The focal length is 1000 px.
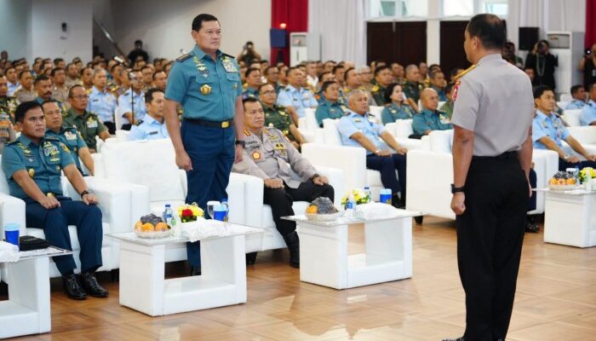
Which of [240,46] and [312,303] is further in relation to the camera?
[240,46]

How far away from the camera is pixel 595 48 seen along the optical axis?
47.5ft

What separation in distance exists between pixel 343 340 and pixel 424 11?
13672mm

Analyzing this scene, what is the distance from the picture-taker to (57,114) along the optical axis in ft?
20.2

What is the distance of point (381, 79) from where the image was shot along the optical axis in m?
12.3

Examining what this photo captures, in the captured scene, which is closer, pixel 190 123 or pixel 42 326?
pixel 42 326

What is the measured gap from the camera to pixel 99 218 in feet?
17.7

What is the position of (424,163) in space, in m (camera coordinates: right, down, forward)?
(0.98, -0.06, 7.72)

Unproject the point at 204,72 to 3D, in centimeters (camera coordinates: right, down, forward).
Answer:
(-52, -54, 551)

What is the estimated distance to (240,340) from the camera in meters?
4.46

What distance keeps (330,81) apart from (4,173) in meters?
4.51

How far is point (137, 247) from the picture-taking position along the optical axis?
5012mm

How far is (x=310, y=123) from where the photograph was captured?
9914mm

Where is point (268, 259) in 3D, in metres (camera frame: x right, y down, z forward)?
(-0.19, 0.58, 6.47)

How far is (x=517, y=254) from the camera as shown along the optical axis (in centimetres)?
401

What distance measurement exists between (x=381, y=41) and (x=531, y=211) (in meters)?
11.0

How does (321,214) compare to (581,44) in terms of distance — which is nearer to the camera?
(321,214)

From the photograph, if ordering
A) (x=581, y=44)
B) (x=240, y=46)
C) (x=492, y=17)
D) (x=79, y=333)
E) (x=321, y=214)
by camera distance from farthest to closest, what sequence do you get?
(x=240, y=46) > (x=581, y=44) > (x=321, y=214) > (x=79, y=333) > (x=492, y=17)

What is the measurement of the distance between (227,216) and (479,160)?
1910 millimetres

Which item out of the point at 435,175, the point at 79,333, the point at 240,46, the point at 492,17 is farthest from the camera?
the point at 240,46

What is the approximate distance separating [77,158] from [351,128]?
2676 millimetres

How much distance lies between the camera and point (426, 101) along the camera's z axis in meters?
9.13

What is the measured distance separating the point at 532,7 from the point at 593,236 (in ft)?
30.6
